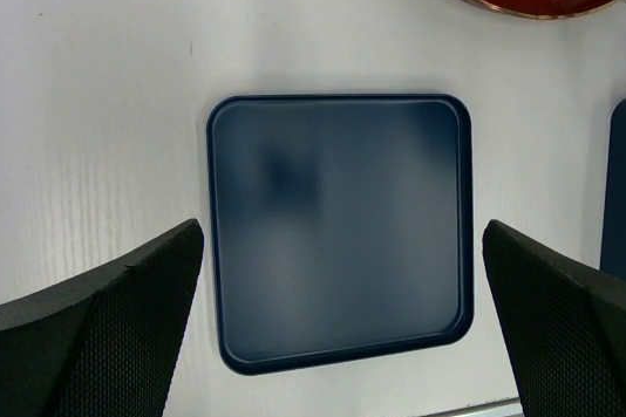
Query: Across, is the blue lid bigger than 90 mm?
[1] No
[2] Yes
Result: 2
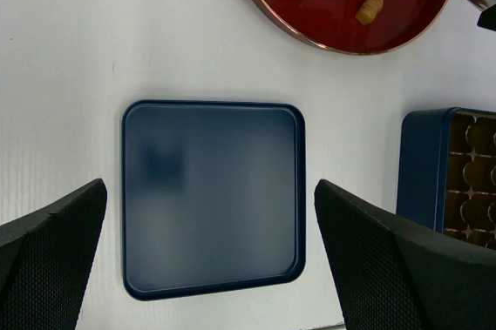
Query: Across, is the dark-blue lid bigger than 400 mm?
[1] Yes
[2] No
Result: 2
